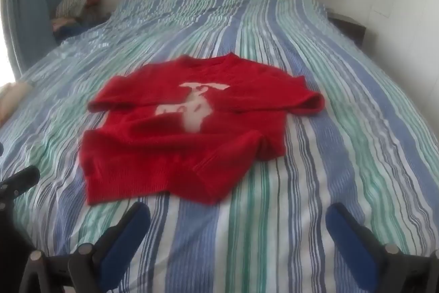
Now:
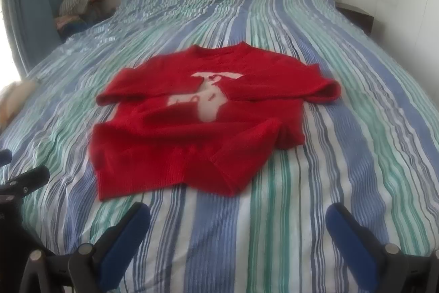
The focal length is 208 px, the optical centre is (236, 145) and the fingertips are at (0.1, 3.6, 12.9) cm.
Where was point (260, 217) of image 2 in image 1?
[239, 225]
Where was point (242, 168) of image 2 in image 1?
[223, 178]
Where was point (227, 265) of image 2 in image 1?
[206, 270]
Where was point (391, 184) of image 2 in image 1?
[371, 195]
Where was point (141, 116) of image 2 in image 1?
[129, 125]
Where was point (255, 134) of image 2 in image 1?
[236, 145]
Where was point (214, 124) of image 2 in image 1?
[198, 135]
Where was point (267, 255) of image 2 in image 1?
[245, 262]
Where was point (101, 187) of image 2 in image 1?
[89, 192]
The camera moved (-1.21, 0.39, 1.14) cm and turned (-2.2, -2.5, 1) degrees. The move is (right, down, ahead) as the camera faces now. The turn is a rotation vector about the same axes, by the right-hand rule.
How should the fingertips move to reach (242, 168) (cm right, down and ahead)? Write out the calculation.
Match in image 1: (223, 178)
Lens distortion: small
Without the rotation = (223, 178) rotated by (2.2, 2.5, -1) degrees = (233, 170)
Disparity in x = 233 − 242 = -9 px, too small to triangulate
Depth ≈ 25.5 cm
Right of the camera = (x − centre x) × depth / focal length = (242 − 236) × 25.5 / 208 = 0.7 cm
Down from the camera = (y − centre y) × depth / focal length = (168 − 145) × 25.5 / 208 = 2.8 cm
From the fingertips = (right, down, depth) − fingertips = (0.7, 2.8, 25.5) − (0.1, 3.6, 12.9) = (0.6, -0.8, 12.6) cm
Would closing now pinch that exact spot? no
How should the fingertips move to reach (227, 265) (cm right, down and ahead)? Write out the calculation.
Match in image 1: (206, 270)
Lens distortion: too large to triangulate
Depth ≈ 19.3 cm
Right of the camera ≈ -0.9 cm
Down from the camera ≈ 12.7 cm
From the fingertips = (right, down, depth) − fingertips = (-0.9, 12.7, 19.3) − (0.1, 3.6, 12.9) = (-1.0, 9.1, 6.4) cm
Would closing now pinch that exact spot? no
